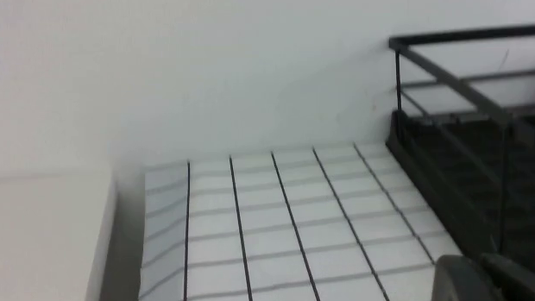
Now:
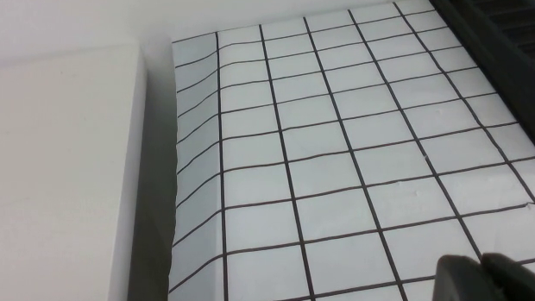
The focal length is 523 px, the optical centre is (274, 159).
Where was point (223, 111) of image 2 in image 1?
[190, 237]
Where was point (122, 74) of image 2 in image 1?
[93, 197]
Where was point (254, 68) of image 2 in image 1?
[222, 197]
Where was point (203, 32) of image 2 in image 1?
[175, 159]
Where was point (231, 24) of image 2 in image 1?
[203, 154]
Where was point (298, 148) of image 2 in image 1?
[261, 277]
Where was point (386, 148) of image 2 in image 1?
[345, 281]
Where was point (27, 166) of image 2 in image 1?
out of view
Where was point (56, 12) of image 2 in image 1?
[36, 136]
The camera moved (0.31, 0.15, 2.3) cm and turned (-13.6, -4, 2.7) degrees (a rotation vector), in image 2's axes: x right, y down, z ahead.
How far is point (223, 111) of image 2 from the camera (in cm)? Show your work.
In image 1: (190, 237)
Lens distortion: small
With the camera's turn undone = (190, 237) rotated by (13.6, 4, -2.7) degrees = (229, 115)
Parallax in x = 229 - 223 = 6 px, too small to triangulate
Depth ≈ 46.5 cm
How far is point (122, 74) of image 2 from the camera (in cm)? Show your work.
In image 1: (93, 197)
Lens distortion: small
With the camera's turn undone = (93, 197) rotated by (13.6, 4, -2.7) degrees = (131, 80)
Parallax in x = 131 - 122 = 9 px, too small to triangulate
Depth ≈ 53.6 cm
